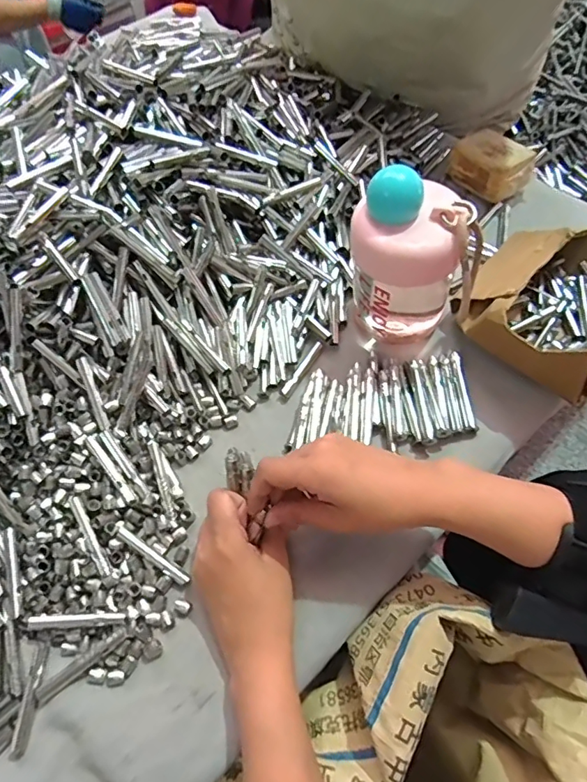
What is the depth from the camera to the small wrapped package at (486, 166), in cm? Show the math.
Edges: (454, 146), (527, 183)
Real size across the line of sight: about 9.3 cm
Size in the image = sqrt((527 - 454)^2 + (183 - 146)^2) = 82 px
Focal length: about 500 px
Distance = focal length * real size / size in the image = 500 * 9.3 / 82 = 56.7 cm
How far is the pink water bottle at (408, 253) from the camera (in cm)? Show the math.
Edges: (407, 165), (407, 344)
Real size across the line of sight: about 15.0 cm
Size in the image = 344 - 165 = 179 px
Distance = focal length * real size / size in the image = 500 * 15.0 / 179 = 41.9 cm
